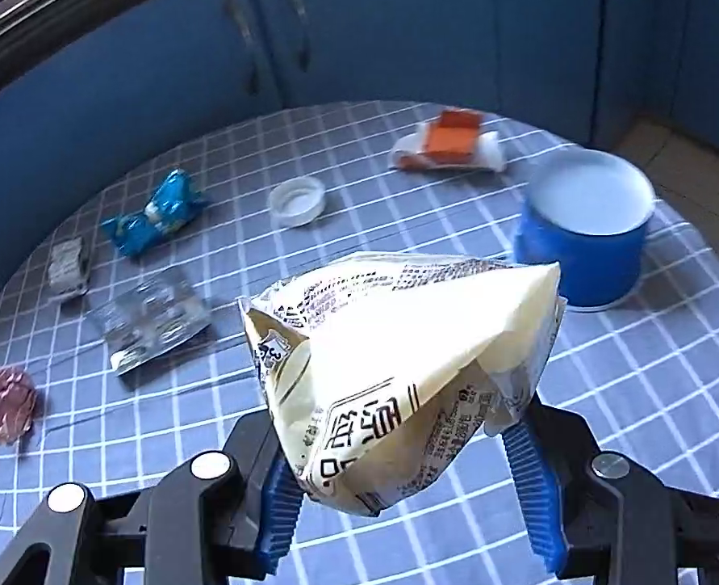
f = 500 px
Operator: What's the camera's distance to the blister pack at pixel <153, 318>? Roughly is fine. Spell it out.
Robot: Thirty centimetres
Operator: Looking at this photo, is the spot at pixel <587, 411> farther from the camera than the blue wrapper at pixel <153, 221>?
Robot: No
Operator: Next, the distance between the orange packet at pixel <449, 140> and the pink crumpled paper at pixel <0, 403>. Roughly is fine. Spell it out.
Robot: Thirty-five centimetres
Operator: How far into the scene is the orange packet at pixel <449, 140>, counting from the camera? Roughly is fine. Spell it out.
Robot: Thirty-one centimetres
